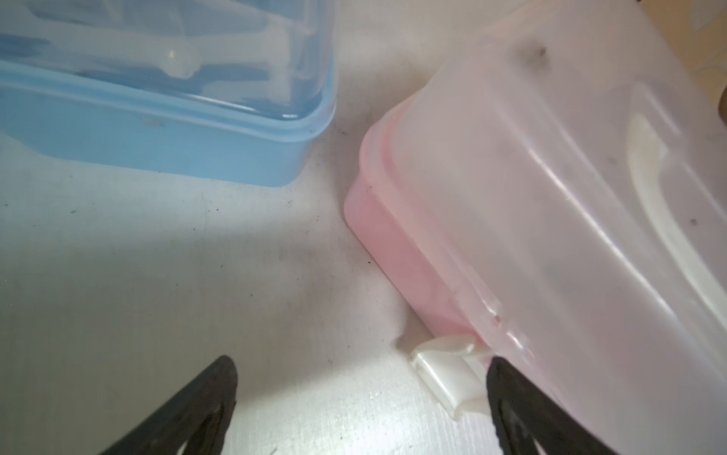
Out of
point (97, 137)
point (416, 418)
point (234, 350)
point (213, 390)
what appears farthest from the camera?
point (416, 418)

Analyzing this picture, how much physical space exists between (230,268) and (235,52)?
0.348 ft

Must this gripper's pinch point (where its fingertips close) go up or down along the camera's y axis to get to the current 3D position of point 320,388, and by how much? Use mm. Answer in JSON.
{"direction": "down", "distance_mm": 40}

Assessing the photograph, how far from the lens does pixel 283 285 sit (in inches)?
6.17

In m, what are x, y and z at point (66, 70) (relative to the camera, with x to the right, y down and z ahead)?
(-0.098, -0.048, 0.084)

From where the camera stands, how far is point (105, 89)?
0.087 metres

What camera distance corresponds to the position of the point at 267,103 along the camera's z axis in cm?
10.3

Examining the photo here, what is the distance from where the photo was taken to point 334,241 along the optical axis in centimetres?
17.4

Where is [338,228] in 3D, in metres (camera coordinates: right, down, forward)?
(-0.017, 0.002, 0.178)

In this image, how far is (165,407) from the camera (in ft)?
0.228

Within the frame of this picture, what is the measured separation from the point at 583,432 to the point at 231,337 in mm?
149

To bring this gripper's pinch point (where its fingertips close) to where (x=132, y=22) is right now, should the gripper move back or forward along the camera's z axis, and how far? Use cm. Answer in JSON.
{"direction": "back", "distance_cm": 1.9}

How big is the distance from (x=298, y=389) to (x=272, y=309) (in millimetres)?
45

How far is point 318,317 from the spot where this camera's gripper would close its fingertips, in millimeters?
70

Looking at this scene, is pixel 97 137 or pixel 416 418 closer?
pixel 97 137

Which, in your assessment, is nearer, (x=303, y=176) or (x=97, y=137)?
(x=97, y=137)

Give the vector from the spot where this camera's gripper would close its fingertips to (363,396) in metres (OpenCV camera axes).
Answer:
(0.000, 0.048, 0.061)

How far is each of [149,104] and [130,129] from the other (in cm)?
2.8

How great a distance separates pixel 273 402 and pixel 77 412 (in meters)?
0.084

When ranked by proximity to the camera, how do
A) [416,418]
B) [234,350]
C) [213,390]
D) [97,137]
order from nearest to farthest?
[213,390]
[97,137]
[234,350]
[416,418]

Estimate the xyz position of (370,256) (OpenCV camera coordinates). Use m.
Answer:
(0.006, 0.021, 0.181)

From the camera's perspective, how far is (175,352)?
131mm

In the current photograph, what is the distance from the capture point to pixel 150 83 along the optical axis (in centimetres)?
8.8

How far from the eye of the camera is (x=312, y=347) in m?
0.154

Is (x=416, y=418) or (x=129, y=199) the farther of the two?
(x=416, y=418)

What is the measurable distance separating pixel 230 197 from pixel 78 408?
0.113 m

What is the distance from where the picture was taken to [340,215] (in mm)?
181
